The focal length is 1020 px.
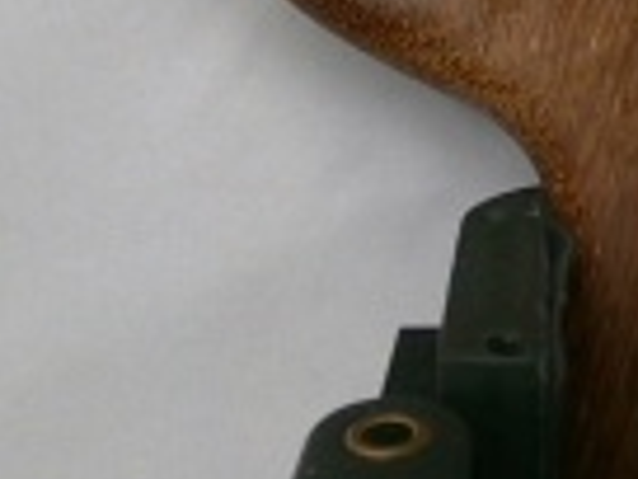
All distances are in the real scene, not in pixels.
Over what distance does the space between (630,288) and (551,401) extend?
0.019 metres

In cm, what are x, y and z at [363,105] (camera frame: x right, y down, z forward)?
(0.5, -1.5, 11.5)

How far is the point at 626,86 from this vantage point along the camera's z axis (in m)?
0.085

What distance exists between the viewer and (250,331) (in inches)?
4.57

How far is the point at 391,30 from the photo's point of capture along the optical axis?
0.089m

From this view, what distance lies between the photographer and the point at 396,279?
4.44 inches

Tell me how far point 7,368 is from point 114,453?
0.60 inches

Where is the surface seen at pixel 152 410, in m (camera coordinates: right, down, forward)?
(-0.017, 0.019, 0.118)

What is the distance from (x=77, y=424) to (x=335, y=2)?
0.057m

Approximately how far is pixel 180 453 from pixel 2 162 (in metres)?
0.038

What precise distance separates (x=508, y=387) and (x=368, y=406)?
1.0cm

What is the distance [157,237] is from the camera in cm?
11.9

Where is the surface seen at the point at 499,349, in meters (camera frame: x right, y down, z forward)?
(0.013, 0.008, 0.072)

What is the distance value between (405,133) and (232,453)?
4.0 cm

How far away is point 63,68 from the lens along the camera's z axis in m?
0.123

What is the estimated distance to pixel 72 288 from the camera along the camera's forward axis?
0.397 ft

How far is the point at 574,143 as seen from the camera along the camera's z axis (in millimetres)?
86

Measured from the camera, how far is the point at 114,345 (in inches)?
4.70
